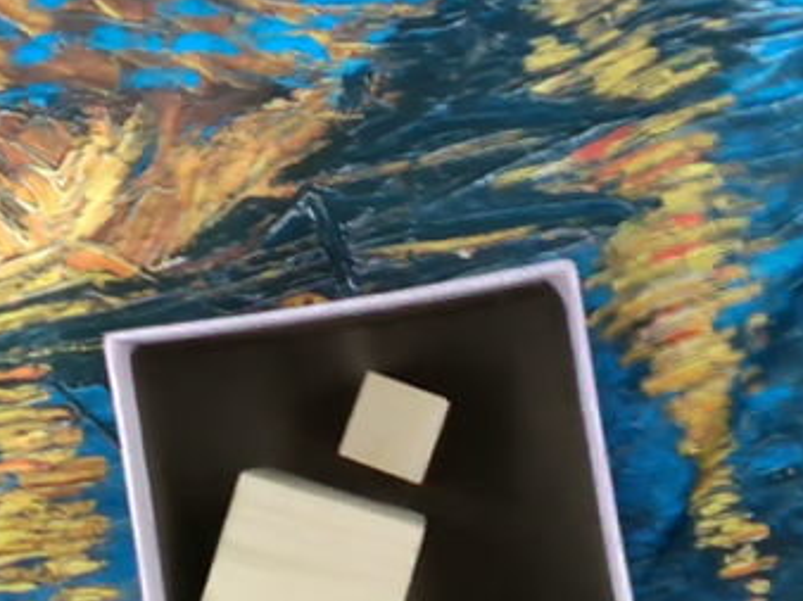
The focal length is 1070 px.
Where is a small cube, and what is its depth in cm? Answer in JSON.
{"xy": [395, 428], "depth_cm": 36.7}
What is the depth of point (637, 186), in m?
0.40
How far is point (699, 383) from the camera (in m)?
0.39
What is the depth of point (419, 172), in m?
0.40
